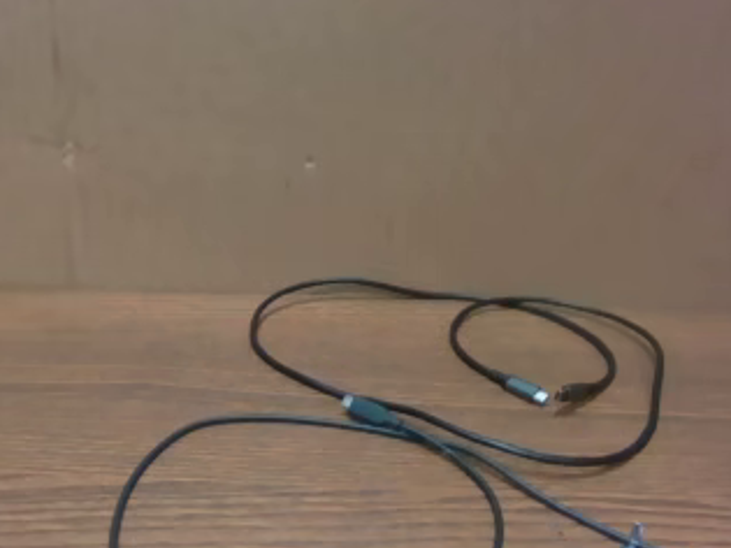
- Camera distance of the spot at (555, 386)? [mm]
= 524
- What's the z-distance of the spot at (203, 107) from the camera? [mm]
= 578
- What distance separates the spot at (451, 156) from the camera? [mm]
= 611
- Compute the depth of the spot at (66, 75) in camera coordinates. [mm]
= 559
